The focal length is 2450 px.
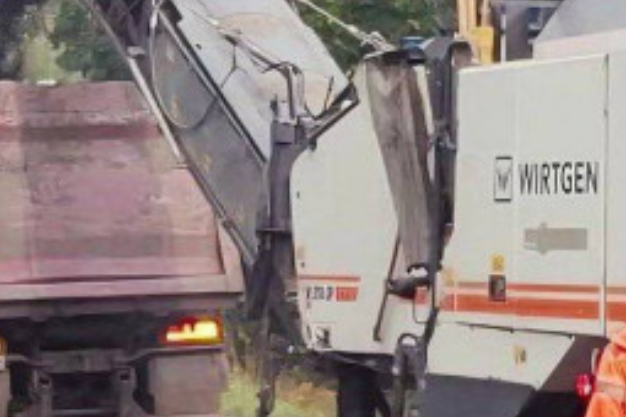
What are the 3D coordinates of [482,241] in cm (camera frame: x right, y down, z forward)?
(73, 14, 1065)

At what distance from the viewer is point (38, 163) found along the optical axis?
1817 centimetres

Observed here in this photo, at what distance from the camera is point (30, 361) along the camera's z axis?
18161mm

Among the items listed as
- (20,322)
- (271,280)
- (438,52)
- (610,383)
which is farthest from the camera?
(20,322)

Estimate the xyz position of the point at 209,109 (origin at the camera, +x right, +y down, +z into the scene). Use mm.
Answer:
(-616, -595, 14631)

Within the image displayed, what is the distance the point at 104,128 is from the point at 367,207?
21.5 ft

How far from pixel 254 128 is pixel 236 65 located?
0.49m

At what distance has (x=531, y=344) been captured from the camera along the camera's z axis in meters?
10.2

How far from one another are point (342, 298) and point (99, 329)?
6221mm

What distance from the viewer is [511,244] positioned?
1038cm

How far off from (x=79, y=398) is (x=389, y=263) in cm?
694

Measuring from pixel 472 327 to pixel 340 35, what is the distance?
15.8 meters

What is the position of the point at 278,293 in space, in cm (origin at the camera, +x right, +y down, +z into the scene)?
(-19, 48, 1373)

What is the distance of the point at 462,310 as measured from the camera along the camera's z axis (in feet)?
35.6

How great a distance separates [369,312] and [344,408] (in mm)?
985

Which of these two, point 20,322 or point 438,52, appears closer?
point 438,52

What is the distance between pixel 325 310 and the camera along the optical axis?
1275 cm

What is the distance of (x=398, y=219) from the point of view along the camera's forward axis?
38.3ft

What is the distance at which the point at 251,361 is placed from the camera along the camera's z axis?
26151 mm

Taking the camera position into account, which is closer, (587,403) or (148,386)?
(587,403)

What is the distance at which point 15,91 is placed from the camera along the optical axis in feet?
59.9

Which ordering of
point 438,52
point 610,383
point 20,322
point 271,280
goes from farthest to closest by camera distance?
point 20,322, point 271,280, point 438,52, point 610,383

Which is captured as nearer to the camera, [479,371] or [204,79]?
[479,371]
